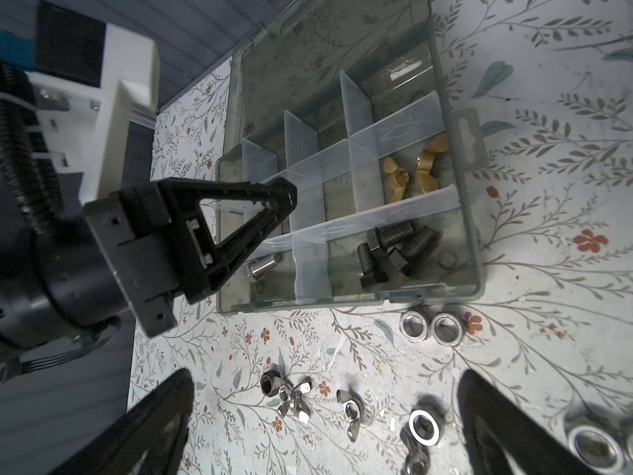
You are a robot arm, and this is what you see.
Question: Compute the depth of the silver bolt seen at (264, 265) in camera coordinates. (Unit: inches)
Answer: Around 13.3in.

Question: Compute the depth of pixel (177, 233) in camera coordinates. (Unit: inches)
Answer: Around 5.7in.

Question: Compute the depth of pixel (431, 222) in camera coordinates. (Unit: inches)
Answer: Around 9.0in.

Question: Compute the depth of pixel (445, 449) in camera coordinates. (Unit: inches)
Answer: Around 8.2in.

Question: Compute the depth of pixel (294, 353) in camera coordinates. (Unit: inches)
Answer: Around 12.5in.

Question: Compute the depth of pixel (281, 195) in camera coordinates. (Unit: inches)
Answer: Around 7.2in.

